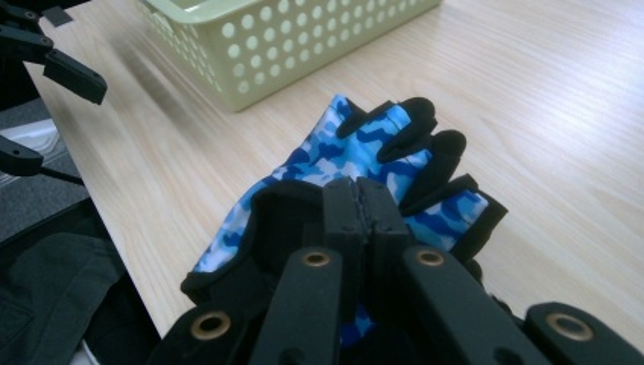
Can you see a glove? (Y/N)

Y

